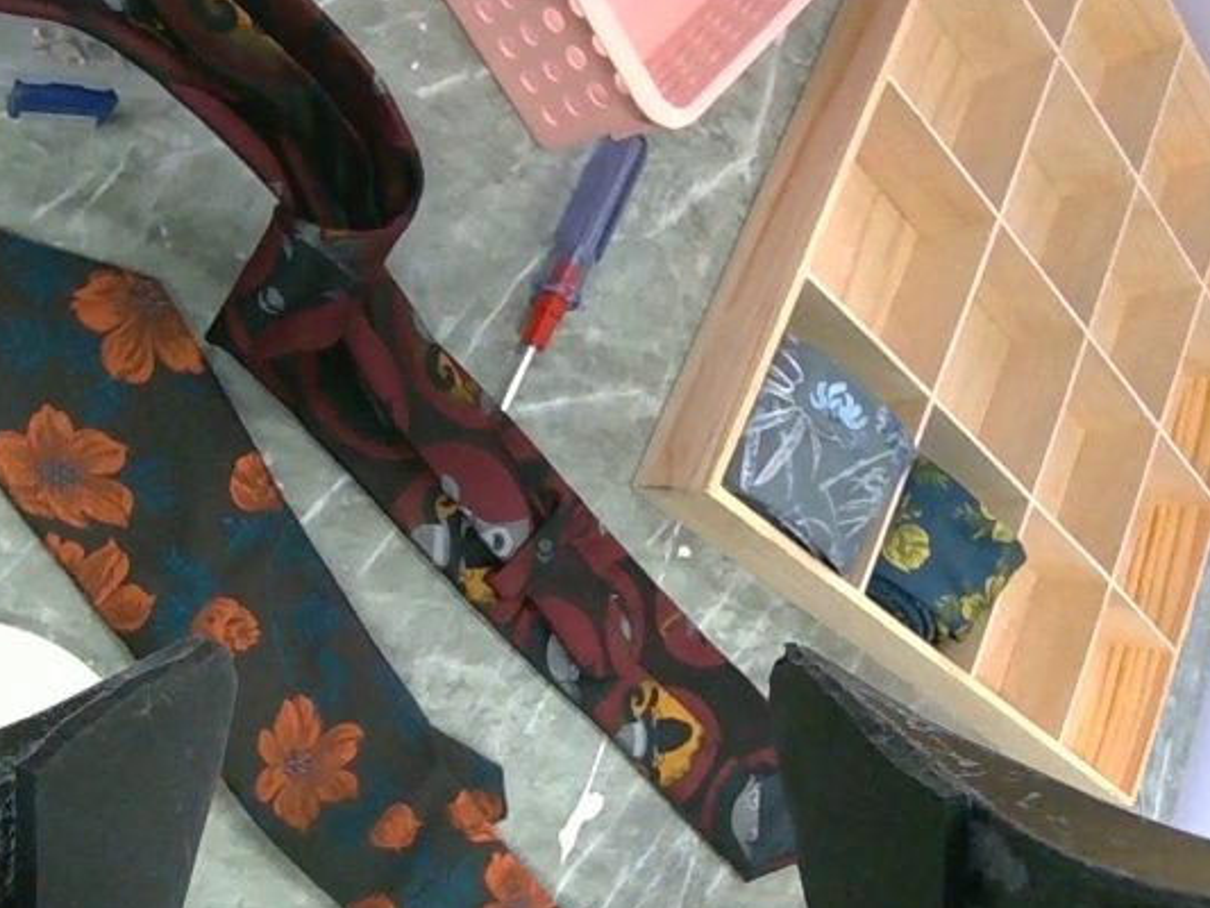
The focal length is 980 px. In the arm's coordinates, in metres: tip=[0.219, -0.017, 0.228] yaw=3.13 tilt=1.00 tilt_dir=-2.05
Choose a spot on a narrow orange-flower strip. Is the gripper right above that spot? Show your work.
Narrow orange-flower strip: at (307, 782)
Spot straight below the gripper: (154, 574)
Offset right in the image ≈ 0.047 m
Offset up in the image ≈ -0.072 m
Image right, in the arm's axes = (cos(yaw), sin(yaw)) = (cos(3.13), sin(3.13)) = (-1.000, 0.012)
Image up, in the arm's axes = (-sin(yaw), cos(yaw)) = (-0.012, -1.000)
Move = offset right · image right + offset up · image up = 0.047 · (-1.000, 0.012) + (-0.072) · (-0.012, -1.000) = (-0.046, 0.073) m
Target = tip + move = (0.219, -0.017) + (-0.046, 0.073) = (0.173, 0.056) m
Length of the move = √((-0.046)² + 0.073²) = 0.086 m
Lined up (within 0.02 m)? 0.086 ≥ 0.02, so no
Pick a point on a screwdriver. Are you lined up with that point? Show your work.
Screwdriver: at (614, 164)
Spot straight below the gripper: (154, 574)
Offset right in the image ≈ 0.180 m
Offset up in the image ≈ 0.165 m
Image right, in the arm's axes = (cos(yaw), sin(yaw)) = (cos(3.13), sin(3.13)) = (-1.000, 0.012)
Image up, in the arm's axes = (-sin(yaw), cos(yaw)) = (-0.012, -1.000)
Move = offset right · image right + offset up · image up = 0.180 · (-1.000, 0.012) + 0.165 · (-0.012, -1.000) = (-0.182, -0.163) m
Target = tip + move = (0.219, -0.017) + (-0.182, -0.163) = (0.037, -0.180) m
Length of the move = √((-0.182)² + (-0.163)²) = 0.244 m
Lined up (within 0.02 m)? 0.244 ≥ 0.02, so no
